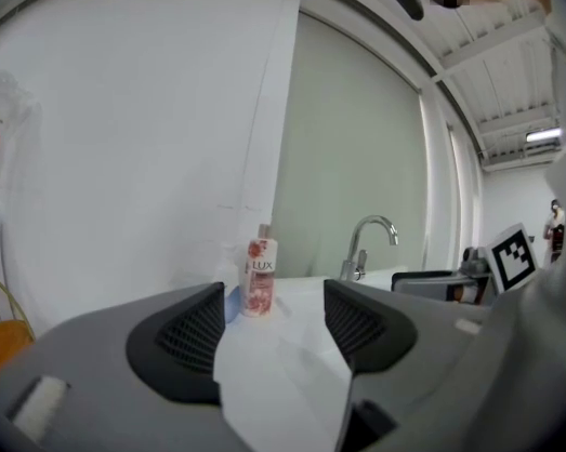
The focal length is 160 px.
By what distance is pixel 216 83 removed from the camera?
354 millimetres

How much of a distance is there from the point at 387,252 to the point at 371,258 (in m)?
0.16

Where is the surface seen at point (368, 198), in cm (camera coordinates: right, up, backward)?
(45.1, 13.7, -80.3)

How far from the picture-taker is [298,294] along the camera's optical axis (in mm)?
458

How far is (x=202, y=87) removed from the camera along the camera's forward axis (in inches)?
13.39

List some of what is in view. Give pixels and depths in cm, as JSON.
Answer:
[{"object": "bottle", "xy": [261, 277], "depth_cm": 34.8}]

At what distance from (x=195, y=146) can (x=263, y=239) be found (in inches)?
11.72

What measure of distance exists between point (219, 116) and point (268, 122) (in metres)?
0.15

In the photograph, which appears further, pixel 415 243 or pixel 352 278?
pixel 415 243

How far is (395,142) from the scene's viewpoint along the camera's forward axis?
2.981 feet

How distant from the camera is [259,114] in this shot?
0.41m

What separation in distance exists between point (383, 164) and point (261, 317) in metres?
0.99

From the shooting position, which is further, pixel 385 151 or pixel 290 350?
pixel 385 151

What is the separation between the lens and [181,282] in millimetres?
367

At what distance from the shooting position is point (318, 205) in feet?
2.24

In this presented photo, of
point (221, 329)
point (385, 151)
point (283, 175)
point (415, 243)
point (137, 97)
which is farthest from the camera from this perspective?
point (415, 243)

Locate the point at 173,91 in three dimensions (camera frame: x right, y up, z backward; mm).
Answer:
(-309, 377, -311)

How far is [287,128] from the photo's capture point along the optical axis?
606 mm
